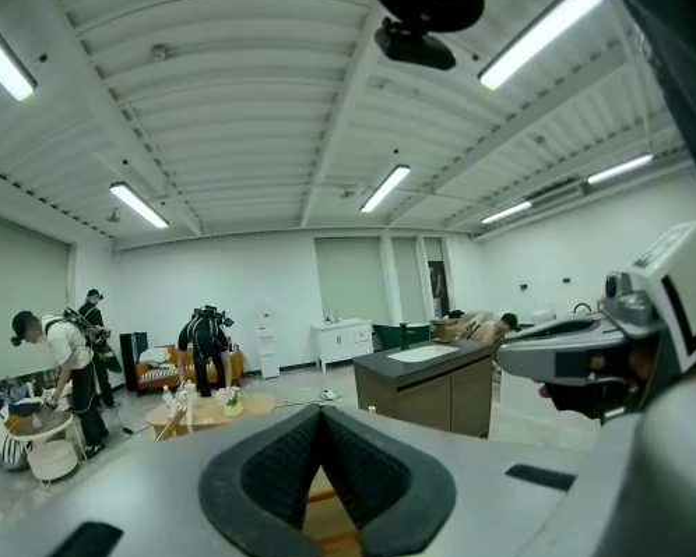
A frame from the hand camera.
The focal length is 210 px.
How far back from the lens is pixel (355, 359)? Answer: 127.1 centimeters
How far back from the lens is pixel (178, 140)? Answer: 147.7 centimeters
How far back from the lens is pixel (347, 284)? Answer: 427.2 centimeters
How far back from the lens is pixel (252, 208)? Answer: 320.0 centimeters
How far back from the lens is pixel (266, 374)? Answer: 307.7 centimeters
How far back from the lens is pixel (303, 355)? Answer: 362.1 centimeters
